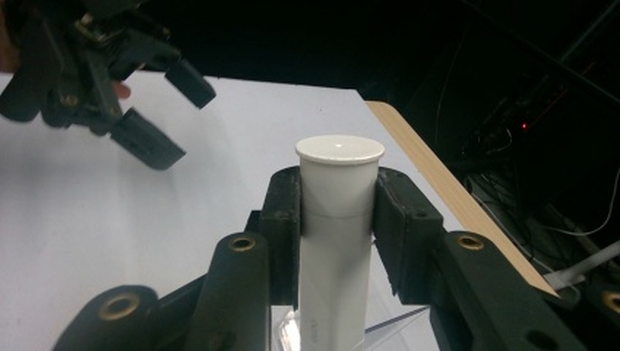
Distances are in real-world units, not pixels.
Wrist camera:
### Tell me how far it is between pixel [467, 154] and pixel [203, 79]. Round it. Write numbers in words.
one hundred sixty centimetres

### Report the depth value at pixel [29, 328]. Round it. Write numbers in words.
nineteen centimetres

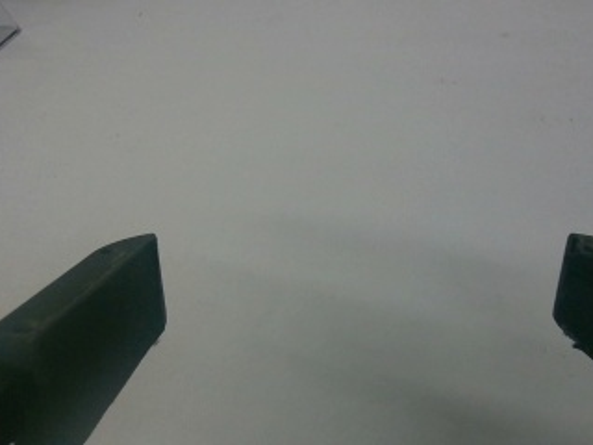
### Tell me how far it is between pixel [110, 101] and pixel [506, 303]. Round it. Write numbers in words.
twenty-five centimetres

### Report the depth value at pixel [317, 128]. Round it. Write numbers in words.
twenty centimetres

